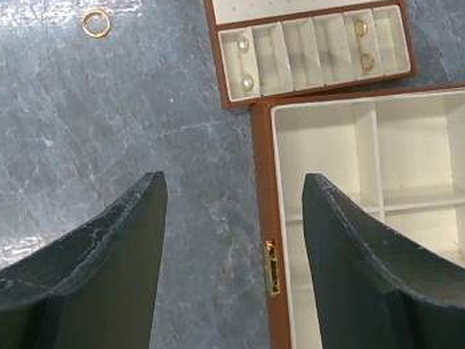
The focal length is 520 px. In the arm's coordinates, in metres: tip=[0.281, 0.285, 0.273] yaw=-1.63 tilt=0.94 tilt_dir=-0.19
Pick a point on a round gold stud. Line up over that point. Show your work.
Round gold stud: at (92, 13)
Spot straight below the gripper: (175, 163)
Gap right in the picture ≈ -0.064 m
Gap up in the picture ≈ 0.114 m
Picture right, in the arm's axes = (cos(yaw), sin(yaw)) = (cos(-1.63), sin(-1.63)) = (-0.059, -0.998)
Picture up, in the arm's axes = (-sin(yaw), cos(yaw)) = (0.998, -0.059)
Move = gap right × picture right + gap up × picture up = -0.064 × (-0.059, -0.998) + 0.114 × (0.998, -0.059) = (0.118, 0.057) m
Goal = tip + move = (0.281, 0.285) + (0.118, 0.057) = (0.399, 0.342) m
Length of the move = √(0.118² + 0.057²) = 0.131 m
Lined up before moving (within 0.02 m)? 0.131 ≥ 0.02, so no
